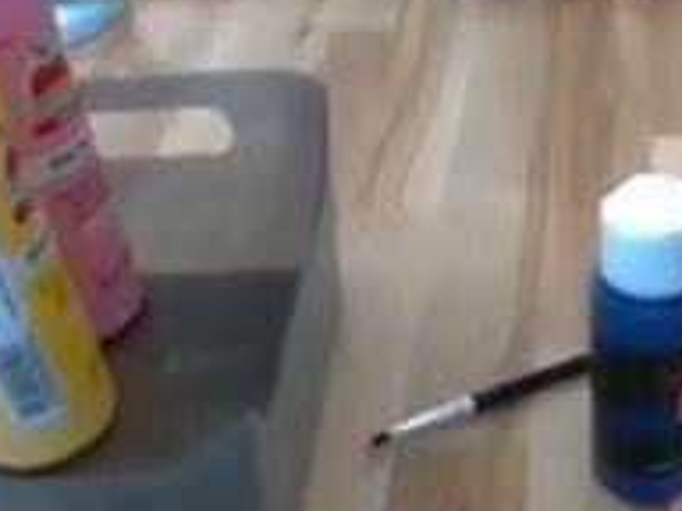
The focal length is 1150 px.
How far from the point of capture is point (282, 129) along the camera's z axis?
1.387 ft

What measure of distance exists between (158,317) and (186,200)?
0.05m

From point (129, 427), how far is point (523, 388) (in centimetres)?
13.4

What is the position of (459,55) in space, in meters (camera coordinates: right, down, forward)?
(0.063, -0.100, 0.598)

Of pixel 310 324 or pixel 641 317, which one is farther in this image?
pixel 310 324

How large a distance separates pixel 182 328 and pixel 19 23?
0.401ft

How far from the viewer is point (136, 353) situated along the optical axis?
43.4 centimetres

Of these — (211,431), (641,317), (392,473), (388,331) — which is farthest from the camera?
(388,331)

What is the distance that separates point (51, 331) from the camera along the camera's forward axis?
36.7cm

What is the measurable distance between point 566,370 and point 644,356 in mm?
87

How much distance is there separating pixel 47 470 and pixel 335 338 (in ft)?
0.36

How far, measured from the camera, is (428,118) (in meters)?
0.55

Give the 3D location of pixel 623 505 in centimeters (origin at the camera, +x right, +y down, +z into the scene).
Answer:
(8.7, 7.7, 34.0)

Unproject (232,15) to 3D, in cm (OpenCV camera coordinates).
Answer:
(-5.6, -12.9, 67.1)

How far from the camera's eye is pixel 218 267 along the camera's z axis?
467 mm

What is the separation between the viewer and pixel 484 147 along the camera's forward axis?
20.61 inches

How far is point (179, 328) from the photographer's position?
0.44m

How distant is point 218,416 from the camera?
399 millimetres

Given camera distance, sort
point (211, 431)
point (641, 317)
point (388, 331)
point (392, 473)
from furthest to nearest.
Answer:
point (388, 331) → point (211, 431) → point (392, 473) → point (641, 317)

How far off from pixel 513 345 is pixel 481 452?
0.179 ft

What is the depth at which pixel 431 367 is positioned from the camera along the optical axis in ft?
1.33

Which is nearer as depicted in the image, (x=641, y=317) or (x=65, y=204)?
(x=641, y=317)
